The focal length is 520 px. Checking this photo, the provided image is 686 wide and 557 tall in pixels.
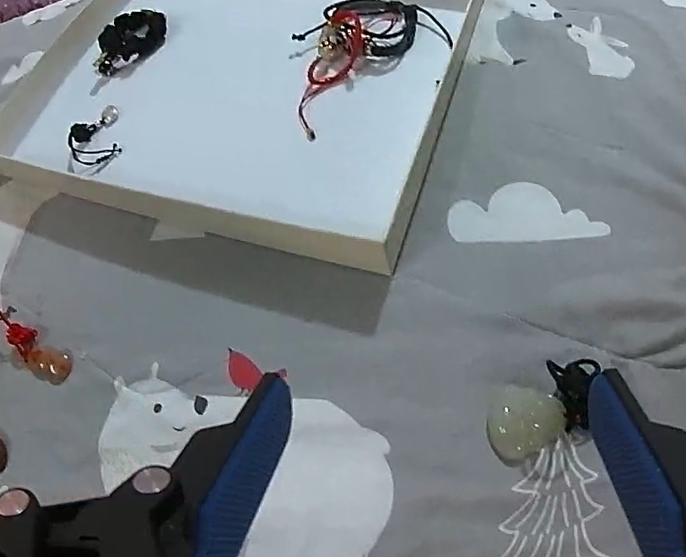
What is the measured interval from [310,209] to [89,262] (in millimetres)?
140

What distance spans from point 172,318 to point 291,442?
9.1 cm

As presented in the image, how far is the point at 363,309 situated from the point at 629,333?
0.126m

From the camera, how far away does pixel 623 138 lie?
25.6 cm

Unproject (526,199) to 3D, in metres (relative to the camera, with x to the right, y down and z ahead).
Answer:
(0.094, -0.040, 0.254)

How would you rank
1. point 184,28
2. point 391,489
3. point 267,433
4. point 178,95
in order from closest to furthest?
point 267,433 → point 391,489 → point 178,95 → point 184,28

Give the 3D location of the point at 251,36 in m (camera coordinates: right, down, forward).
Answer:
(-0.073, -0.174, 0.350)

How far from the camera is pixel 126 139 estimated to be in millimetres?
326

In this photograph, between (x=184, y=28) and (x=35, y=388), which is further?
(x=184, y=28)

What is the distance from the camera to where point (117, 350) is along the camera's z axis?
259 millimetres

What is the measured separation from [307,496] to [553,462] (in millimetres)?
106

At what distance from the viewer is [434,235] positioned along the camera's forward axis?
0.837ft

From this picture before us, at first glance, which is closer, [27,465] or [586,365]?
[586,365]

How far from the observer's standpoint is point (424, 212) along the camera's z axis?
26.2 cm

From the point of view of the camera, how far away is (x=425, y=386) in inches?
8.80

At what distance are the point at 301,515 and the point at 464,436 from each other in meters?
0.079

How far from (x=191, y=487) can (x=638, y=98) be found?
0.310 meters

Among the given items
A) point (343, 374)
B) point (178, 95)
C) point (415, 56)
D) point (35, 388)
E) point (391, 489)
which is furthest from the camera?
point (178, 95)

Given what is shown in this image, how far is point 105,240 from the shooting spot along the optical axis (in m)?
0.292

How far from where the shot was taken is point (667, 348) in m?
0.205

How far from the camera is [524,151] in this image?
266 millimetres

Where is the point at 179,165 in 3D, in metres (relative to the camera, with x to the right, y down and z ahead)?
(-0.103, -0.067, 0.305)

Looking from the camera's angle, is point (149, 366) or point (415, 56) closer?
point (149, 366)
